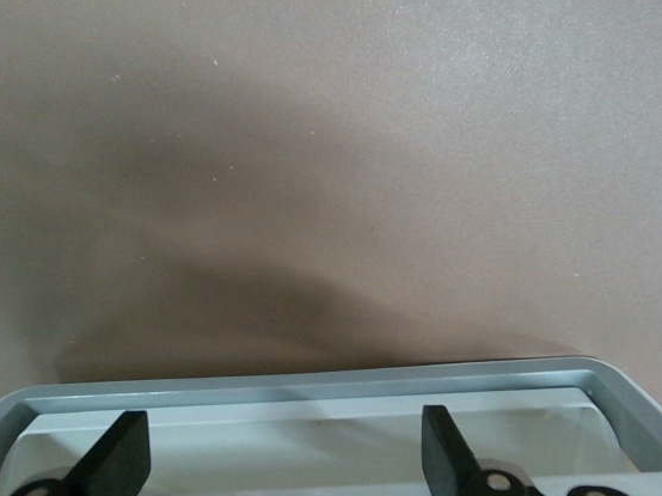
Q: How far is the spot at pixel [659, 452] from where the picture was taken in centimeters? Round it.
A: about 17 cm
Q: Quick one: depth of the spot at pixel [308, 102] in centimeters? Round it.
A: about 18 cm
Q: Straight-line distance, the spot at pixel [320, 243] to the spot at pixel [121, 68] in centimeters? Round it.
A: about 10 cm
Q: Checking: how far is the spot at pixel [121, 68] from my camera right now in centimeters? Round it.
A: about 17 cm
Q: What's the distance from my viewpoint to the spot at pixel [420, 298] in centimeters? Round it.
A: about 20 cm
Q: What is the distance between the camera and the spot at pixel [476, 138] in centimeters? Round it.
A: about 18 cm
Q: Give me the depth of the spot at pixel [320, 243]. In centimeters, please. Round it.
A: about 20 cm
